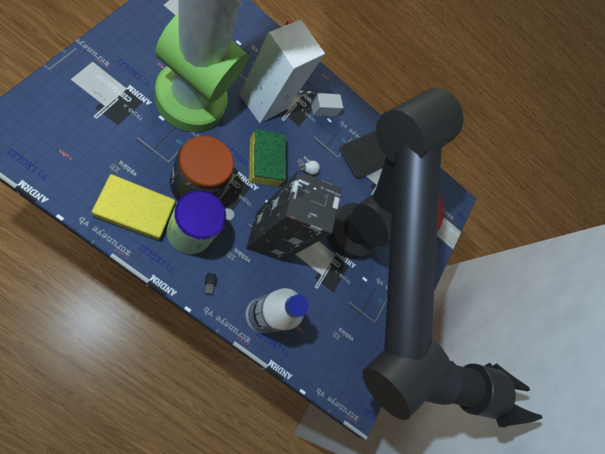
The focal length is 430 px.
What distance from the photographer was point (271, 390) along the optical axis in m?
1.40

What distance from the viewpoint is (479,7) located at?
238.8 cm

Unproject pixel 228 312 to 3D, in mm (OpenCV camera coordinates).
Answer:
(-121, 139, 700)

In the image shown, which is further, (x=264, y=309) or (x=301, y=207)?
(x=264, y=309)

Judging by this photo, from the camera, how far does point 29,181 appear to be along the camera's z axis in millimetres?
637

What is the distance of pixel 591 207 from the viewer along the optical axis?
2.30 meters

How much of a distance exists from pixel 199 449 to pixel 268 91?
42.14 inches

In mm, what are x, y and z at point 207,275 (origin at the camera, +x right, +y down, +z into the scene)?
(-153, 78, 688)

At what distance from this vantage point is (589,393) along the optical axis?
66.4 centimetres

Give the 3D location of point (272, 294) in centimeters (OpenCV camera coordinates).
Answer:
(-4.3, 9.8, 61.8)

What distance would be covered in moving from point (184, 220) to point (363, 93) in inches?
58.31

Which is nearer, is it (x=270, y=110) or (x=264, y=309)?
(x=264, y=309)

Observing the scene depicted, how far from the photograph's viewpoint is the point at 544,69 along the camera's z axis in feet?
8.12

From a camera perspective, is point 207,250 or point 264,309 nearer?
point 264,309

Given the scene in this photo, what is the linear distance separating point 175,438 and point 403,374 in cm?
99.3

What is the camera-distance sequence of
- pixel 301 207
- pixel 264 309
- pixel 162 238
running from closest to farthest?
pixel 301 207
pixel 264 309
pixel 162 238

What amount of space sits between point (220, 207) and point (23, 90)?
0.37m

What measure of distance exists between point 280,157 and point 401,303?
1.183ft

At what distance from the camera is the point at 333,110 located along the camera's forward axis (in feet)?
2.83

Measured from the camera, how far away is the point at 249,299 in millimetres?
719

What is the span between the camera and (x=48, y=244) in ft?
4.14

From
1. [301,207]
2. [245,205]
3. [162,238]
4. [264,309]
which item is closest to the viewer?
[301,207]

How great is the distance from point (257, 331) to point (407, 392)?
28.0 centimetres
